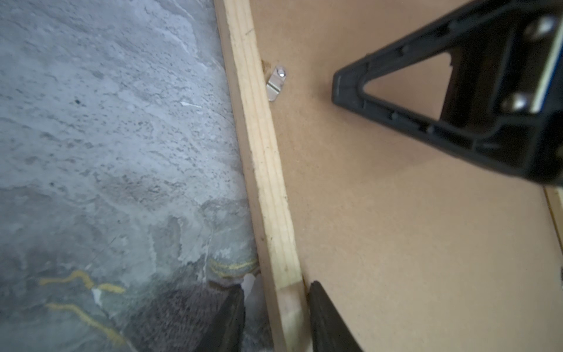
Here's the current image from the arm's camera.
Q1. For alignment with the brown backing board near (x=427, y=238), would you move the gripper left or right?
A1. Right

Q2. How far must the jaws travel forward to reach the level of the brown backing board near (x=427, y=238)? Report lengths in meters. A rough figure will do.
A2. 0.05 meters

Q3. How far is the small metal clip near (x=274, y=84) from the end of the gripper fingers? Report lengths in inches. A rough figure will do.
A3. 4 inches

